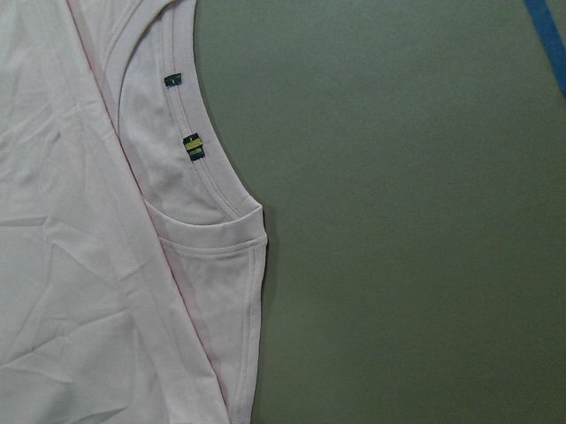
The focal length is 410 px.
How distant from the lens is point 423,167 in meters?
0.25

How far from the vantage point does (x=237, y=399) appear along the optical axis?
0.28 metres

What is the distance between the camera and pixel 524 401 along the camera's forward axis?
23.6 centimetres

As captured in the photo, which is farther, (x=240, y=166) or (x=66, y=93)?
(x=66, y=93)

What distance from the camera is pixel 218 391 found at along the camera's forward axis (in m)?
0.28

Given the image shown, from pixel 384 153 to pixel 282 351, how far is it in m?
0.14

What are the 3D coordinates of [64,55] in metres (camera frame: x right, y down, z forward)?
(-0.168, -0.119, 0.311)

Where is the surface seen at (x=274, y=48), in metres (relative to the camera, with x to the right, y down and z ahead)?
(-0.006, -0.108, 0.270)

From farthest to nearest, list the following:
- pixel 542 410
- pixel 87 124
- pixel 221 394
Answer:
pixel 87 124 > pixel 221 394 > pixel 542 410

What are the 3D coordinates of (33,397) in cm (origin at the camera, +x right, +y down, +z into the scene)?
(-19.9, 14.9, 32.3)

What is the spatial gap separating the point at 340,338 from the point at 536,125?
0.17 meters

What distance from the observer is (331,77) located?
10.28 inches

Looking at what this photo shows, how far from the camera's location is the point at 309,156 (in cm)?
26.6

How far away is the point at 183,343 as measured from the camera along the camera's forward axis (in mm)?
289

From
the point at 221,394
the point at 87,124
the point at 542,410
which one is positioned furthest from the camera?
the point at 87,124

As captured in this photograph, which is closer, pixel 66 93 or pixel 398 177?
pixel 398 177

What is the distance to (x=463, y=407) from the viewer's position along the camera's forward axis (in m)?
0.24

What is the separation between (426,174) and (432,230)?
3.4 cm

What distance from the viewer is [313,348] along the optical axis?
0.27m

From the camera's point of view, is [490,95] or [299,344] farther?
[299,344]

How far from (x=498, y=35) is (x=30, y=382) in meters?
0.41

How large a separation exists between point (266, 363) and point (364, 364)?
6.5cm
